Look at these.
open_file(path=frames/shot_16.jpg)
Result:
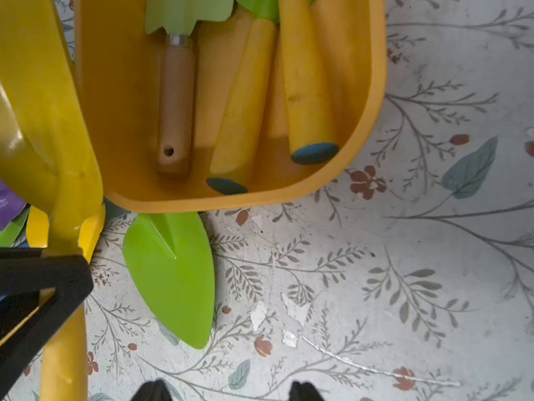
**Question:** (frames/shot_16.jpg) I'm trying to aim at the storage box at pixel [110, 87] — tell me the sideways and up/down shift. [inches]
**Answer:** 3.1 inches left and 2.6 inches up to line up with the storage box at pixel [110, 87].

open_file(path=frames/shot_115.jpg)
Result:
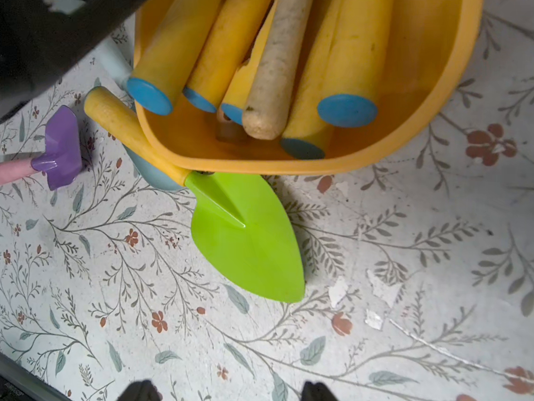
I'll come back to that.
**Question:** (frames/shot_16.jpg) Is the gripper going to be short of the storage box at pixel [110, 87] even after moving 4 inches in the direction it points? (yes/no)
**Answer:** yes

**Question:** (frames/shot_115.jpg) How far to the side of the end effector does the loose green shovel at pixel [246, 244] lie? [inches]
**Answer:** Should be 0.4 inches right.

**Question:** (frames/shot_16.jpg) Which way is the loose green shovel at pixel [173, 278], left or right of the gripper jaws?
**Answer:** Should be left.

